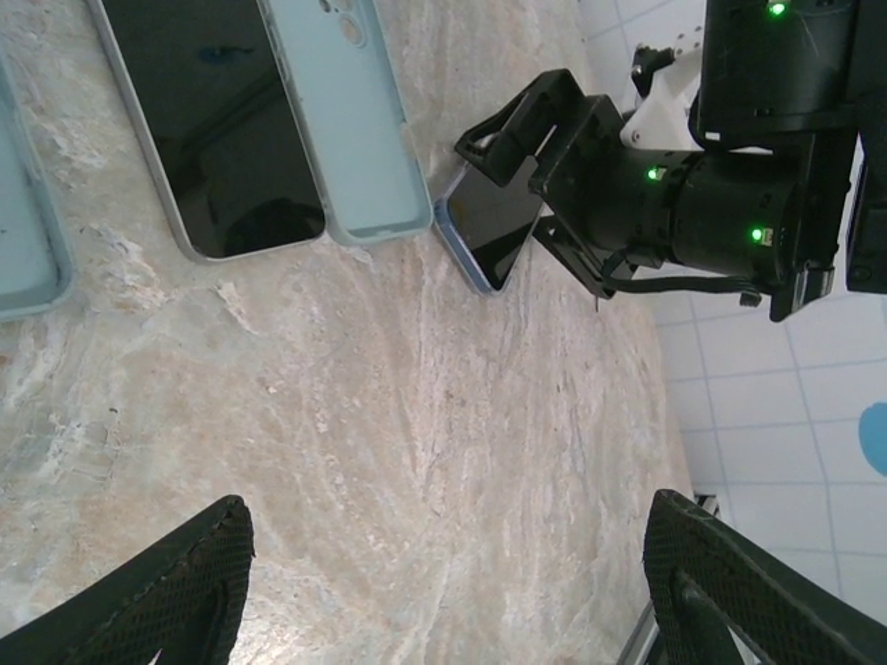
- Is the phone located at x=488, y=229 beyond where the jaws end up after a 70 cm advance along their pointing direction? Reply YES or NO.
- NO
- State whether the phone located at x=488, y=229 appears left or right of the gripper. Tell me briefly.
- The phone located at x=488, y=229? right.
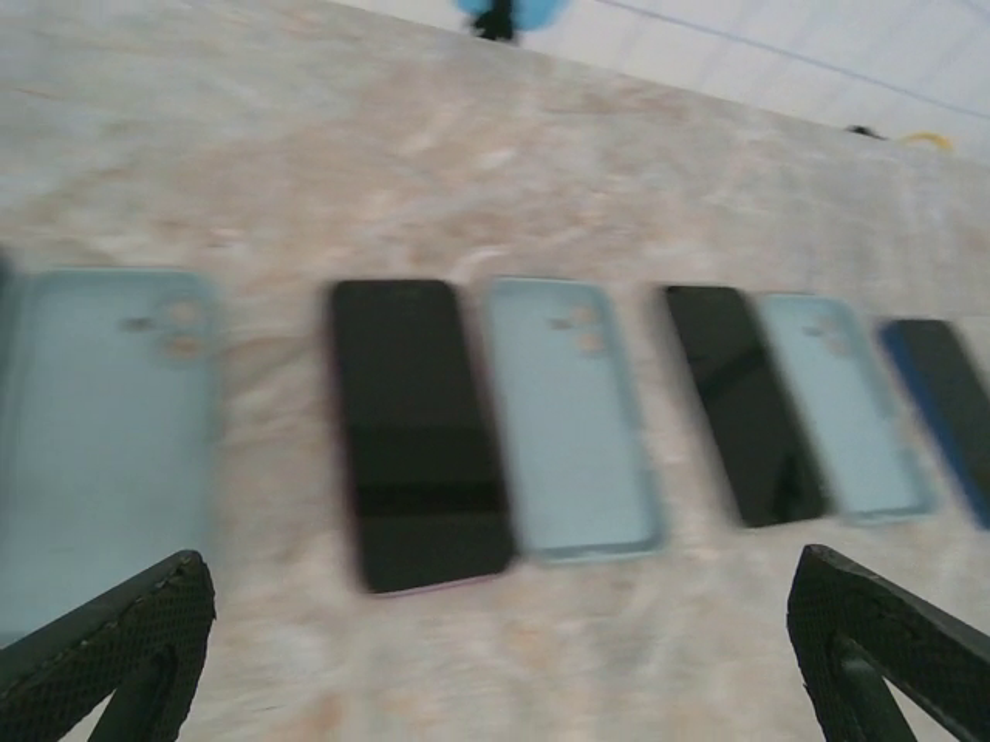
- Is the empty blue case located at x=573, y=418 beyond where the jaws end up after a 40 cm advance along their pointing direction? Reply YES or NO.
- NO
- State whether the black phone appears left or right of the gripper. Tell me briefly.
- The black phone? left.
